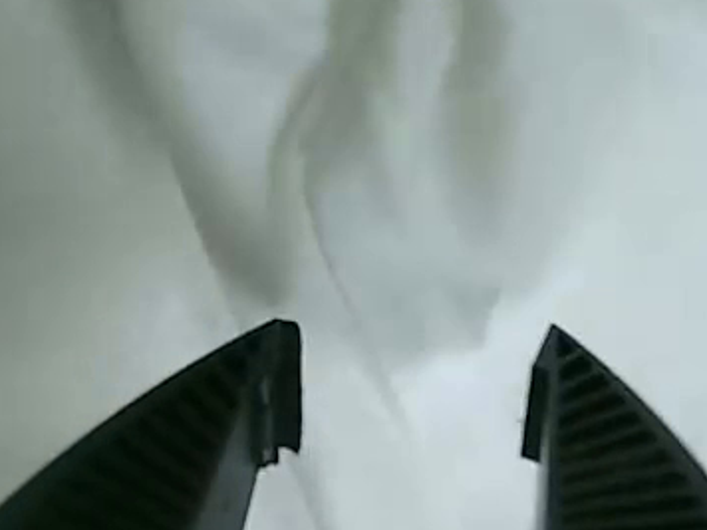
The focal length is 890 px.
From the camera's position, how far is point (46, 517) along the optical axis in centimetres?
9.2

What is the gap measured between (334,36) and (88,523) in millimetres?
75

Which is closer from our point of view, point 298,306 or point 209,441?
point 209,441

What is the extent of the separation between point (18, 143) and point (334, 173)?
0.158 ft

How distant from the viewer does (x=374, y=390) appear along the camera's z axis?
15.3 centimetres

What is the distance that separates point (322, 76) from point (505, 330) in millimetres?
52

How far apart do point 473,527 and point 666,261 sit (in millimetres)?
59

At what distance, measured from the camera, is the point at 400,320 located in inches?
5.84

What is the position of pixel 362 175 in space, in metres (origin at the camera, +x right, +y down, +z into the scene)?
(0.001, -0.014, 0.139)

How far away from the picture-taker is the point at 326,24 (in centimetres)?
13.0

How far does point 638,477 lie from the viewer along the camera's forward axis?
9.8cm

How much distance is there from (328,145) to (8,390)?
68mm

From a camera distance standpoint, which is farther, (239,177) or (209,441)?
(239,177)

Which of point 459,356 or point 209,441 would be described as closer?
point 209,441

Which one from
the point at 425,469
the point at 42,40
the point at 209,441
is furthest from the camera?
the point at 425,469

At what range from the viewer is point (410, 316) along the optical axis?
0.486 feet

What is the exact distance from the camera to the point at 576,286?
14.7cm

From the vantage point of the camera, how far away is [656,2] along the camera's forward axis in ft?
0.427

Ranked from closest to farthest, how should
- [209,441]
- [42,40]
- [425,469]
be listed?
[209,441] → [42,40] → [425,469]

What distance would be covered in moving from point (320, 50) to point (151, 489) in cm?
6.7

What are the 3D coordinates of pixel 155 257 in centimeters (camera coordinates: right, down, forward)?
(-3.2, -0.1, 14.3)

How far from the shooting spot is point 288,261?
0.144m

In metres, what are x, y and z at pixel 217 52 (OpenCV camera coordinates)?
(-0.020, -0.032, 0.131)
